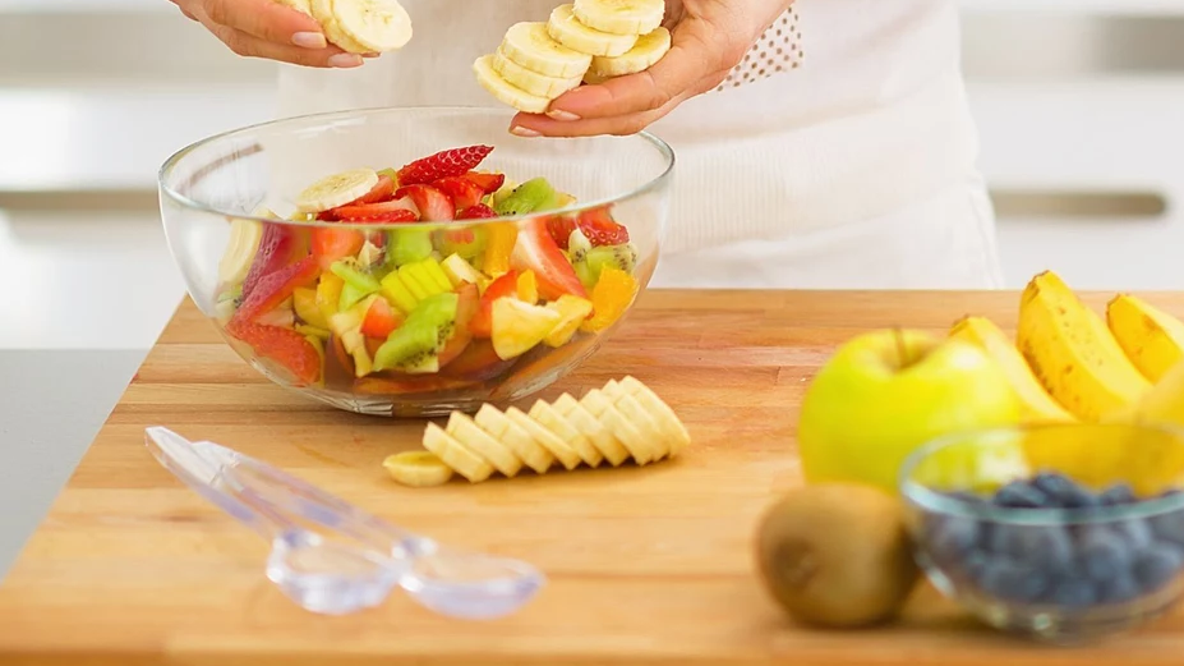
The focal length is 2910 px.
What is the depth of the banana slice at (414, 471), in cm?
122.2
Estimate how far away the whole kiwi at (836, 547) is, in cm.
106.9
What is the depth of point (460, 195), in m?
1.32
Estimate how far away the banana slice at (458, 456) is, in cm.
121.9
